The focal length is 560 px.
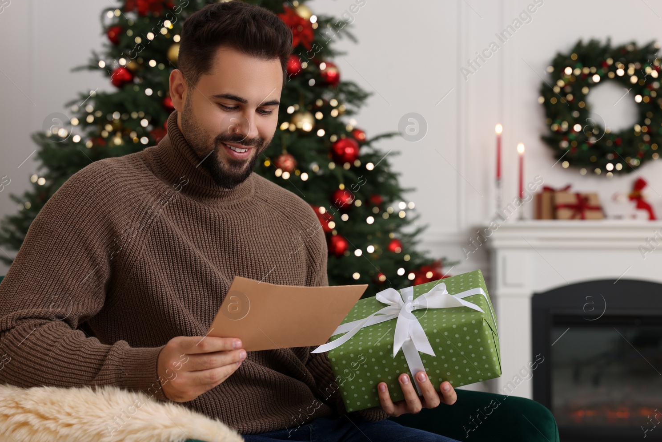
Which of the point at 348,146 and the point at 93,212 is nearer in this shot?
the point at 93,212

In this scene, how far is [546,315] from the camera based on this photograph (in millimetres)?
2903

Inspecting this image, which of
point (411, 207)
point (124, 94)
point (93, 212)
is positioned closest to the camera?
point (93, 212)

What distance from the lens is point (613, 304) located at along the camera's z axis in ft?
9.50

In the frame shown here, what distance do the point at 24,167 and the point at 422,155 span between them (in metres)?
2.17

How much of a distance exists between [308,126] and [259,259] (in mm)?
1065

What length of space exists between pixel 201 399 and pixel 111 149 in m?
1.28

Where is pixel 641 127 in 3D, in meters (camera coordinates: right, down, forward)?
(1.64, -0.49, 2.98)

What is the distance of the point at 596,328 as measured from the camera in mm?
2965

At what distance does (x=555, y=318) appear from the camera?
2.95m

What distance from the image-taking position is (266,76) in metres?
1.11

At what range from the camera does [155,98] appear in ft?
7.10

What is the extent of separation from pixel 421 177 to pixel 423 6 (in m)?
0.95

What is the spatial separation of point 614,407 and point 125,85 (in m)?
2.87

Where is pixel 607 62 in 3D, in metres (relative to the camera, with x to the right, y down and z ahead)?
(1.46, -0.84, 2.98)

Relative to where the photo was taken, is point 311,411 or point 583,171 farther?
point 583,171

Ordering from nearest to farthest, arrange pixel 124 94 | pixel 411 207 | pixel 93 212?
pixel 93 212 < pixel 124 94 < pixel 411 207

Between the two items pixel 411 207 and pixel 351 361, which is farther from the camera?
pixel 411 207

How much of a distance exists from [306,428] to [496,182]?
87.5 inches

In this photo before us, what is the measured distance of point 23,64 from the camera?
303 cm

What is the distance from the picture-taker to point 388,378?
109cm

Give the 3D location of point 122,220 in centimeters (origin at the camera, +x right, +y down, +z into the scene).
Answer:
(-38, 0, 104)

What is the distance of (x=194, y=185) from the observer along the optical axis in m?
1.16
